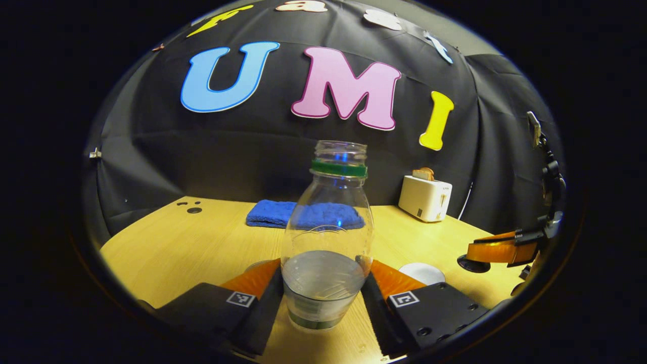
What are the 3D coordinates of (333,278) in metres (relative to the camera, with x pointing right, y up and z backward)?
(0.006, -0.065, -0.083)

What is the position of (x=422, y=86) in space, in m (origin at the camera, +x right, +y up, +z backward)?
(0.418, 0.468, -0.461)

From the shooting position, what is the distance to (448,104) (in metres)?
0.504

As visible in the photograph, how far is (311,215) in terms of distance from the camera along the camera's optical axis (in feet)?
0.282

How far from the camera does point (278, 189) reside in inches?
20.80

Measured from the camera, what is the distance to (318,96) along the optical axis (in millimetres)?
427

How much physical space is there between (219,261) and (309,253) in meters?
0.268

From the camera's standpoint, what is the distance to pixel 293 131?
462 mm

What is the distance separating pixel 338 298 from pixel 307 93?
0.521m

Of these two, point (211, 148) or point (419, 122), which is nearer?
point (211, 148)

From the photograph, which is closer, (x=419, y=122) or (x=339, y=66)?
(x=339, y=66)

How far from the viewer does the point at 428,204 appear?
48.9cm

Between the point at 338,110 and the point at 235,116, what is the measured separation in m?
0.323

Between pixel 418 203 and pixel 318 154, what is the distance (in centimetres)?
58.6

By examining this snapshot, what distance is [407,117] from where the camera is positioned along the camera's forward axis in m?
0.509

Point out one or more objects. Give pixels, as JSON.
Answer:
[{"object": "water bottle", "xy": [327, 237]}]

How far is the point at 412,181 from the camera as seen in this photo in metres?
0.576

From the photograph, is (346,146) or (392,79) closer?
(346,146)
